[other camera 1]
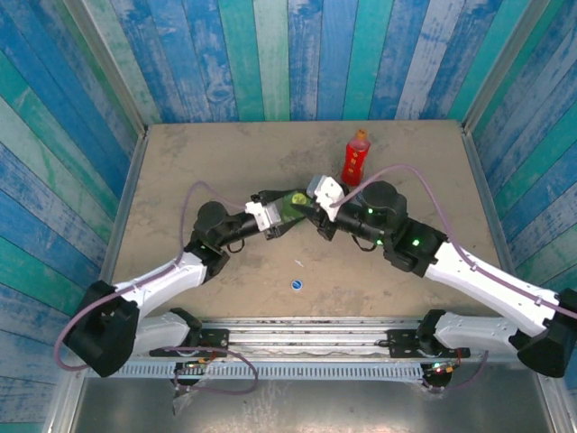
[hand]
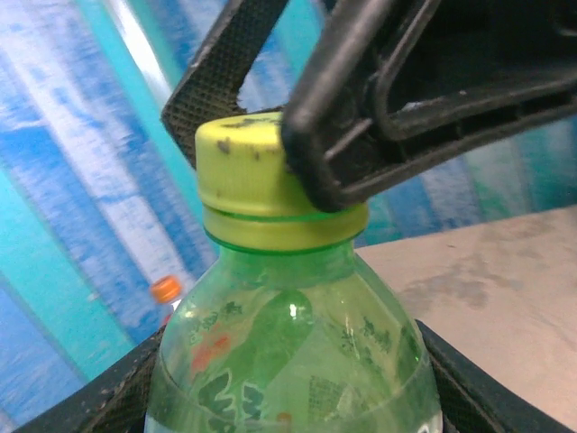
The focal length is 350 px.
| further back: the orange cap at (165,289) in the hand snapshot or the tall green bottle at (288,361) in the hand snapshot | The orange cap. |
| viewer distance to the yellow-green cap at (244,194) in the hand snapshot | 58 mm. |
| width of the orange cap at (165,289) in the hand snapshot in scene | 28 mm. |
